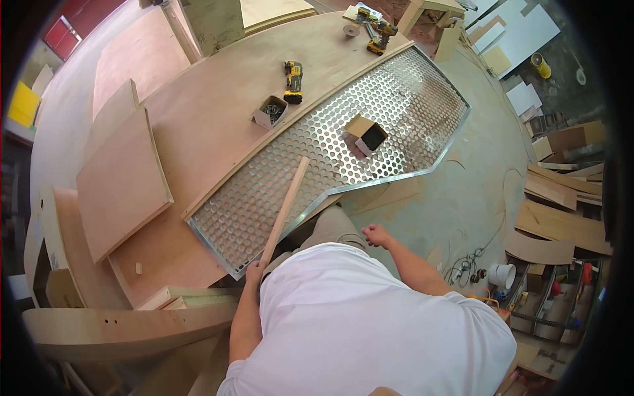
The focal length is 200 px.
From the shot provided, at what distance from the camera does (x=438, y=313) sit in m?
0.176

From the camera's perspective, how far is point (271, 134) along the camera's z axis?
82.6 cm

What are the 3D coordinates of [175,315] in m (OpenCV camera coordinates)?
(-0.386, 0.348, 0.419)

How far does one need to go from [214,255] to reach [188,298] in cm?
23.4

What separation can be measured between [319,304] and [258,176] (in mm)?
658

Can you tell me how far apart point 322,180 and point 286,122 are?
0.992 feet

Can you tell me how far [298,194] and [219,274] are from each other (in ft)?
1.613

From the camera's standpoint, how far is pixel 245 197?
0.832m

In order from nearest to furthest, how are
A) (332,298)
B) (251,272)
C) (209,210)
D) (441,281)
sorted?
(332,298), (441,281), (251,272), (209,210)

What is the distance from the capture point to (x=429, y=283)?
0.361 meters

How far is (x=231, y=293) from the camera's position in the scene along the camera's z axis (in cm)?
89.6

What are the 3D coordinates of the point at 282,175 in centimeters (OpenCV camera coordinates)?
(-10.7, -8.6, 85.2)

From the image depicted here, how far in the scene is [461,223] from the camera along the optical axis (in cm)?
157.6

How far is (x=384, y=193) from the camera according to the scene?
1465 mm

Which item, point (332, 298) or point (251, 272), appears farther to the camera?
point (251, 272)

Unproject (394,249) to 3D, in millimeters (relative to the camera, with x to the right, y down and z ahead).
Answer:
(259, 163, 561)

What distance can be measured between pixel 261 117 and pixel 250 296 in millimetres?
672

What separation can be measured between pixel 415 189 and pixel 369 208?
0.463 meters

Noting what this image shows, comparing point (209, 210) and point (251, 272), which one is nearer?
point (251, 272)

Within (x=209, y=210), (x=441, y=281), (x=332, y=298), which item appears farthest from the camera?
(x=209, y=210)

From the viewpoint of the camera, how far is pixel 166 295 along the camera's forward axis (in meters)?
0.508

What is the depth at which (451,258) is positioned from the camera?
5.023ft
